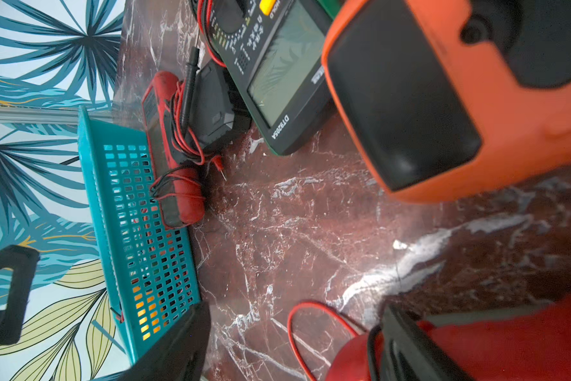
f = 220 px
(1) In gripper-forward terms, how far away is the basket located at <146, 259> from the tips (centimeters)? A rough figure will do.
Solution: Looks like 17 centimeters.
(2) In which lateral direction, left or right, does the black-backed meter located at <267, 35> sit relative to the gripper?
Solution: The answer is left.
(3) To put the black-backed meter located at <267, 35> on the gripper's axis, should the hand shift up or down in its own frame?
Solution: Move the gripper up.
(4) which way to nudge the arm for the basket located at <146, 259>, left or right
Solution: I'm going with left.
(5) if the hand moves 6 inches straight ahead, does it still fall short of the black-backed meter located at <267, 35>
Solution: No.
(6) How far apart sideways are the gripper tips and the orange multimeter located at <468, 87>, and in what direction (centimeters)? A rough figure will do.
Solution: Something like 5 centimeters right.
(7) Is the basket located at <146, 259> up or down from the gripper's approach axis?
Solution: Shift down.
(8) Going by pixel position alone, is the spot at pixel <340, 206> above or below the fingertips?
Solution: The spot at pixel <340, 206> appears above the fingertips in the photo.
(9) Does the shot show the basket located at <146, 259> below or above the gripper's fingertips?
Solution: In the shot, the basket located at <146, 259> is above the gripper's fingertips.
